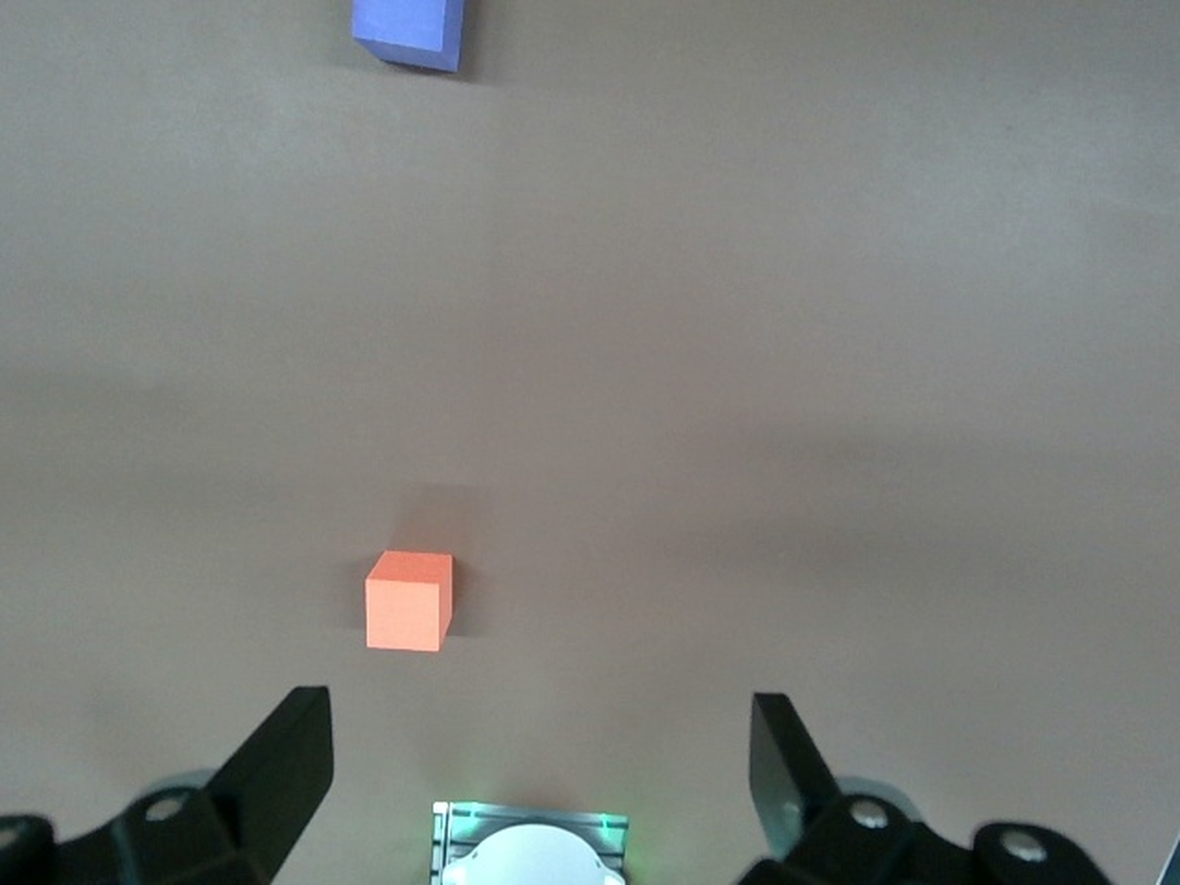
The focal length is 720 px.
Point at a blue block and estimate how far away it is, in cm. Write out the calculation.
Pixel: (412, 32)
Edges: (354, 35), (460, 35)
Apparent size = 460 - 354 = 106 px
Actual size ≈ 7.0 cm
Depth = focal length · actual size / apparent size = 720 · 7.0 / 106 = 47.5 cm
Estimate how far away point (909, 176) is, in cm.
55.2
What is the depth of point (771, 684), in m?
0.680
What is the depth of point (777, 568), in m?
0.645
